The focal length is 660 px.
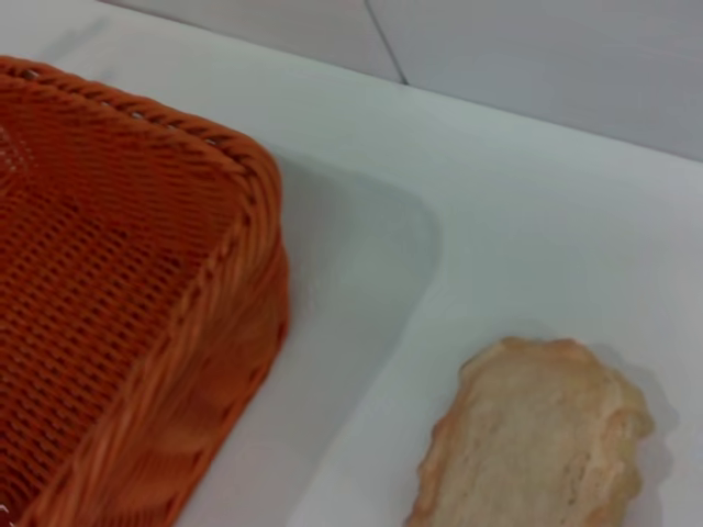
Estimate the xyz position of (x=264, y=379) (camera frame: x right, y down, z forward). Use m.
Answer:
(-0.041, 0.049, 0.287)

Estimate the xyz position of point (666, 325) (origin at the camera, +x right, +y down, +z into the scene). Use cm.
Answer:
(10.9, 2.1, 23.8)

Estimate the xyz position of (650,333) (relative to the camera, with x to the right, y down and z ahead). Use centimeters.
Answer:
(10.4, 2.4, 23.9)

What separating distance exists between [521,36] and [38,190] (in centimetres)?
27.6

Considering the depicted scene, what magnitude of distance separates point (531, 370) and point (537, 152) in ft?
0.37

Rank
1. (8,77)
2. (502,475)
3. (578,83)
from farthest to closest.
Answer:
(8,77) > (578,83) > (502,475)

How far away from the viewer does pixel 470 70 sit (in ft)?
0.98

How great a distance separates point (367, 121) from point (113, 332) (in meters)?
0.16

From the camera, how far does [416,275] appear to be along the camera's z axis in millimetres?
286

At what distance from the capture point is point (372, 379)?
270 millimetres

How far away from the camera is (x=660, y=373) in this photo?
0.759ft

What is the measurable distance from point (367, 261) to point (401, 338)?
0.139 feet

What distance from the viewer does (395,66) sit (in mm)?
330

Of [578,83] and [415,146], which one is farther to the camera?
[415,146]

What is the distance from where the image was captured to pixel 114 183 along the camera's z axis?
12.50 inches

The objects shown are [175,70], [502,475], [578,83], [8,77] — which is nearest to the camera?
[502,475]

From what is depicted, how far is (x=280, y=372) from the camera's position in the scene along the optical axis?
0.29 meters

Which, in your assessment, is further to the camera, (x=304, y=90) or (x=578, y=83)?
(x=304, y=90)

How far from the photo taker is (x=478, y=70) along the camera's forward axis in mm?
294

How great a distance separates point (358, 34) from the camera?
325mm

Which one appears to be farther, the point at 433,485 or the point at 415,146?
the point at 415,146

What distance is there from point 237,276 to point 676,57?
16.2cm

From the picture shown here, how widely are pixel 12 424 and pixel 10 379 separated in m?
0.02
